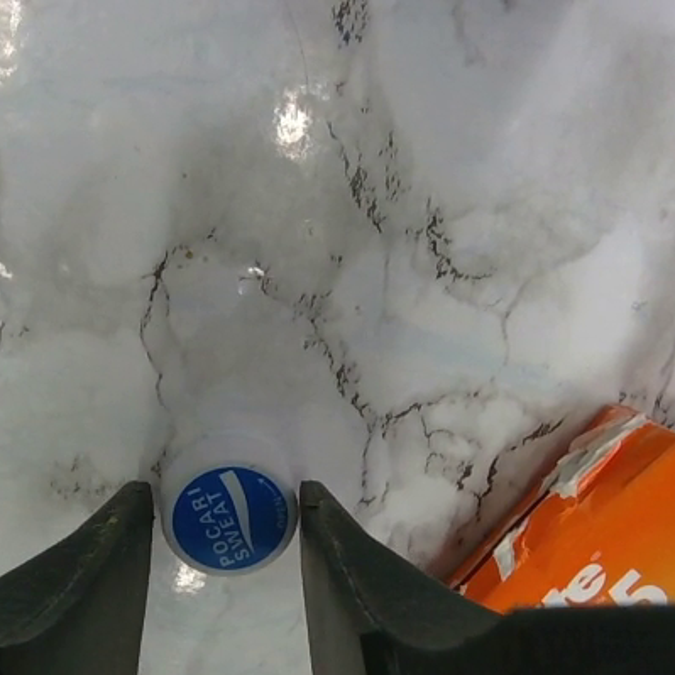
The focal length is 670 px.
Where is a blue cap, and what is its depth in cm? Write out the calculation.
Pixel: (234, 516)
Edge pixels: (175, 506), (290, 534)
Apparent size = √((290 - 175)² + (534 - 506)²) = 118 px
Actual size ≈ 2.4 cm
Distance from the camera = focal length · actual size / apparent size = 670 · 2.4 / 118 = 13.6 cm
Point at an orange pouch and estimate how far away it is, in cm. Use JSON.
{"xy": [640, 516], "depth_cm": 14.0}
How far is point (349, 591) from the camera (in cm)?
8.5
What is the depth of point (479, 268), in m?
0.143
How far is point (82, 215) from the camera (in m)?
0.132
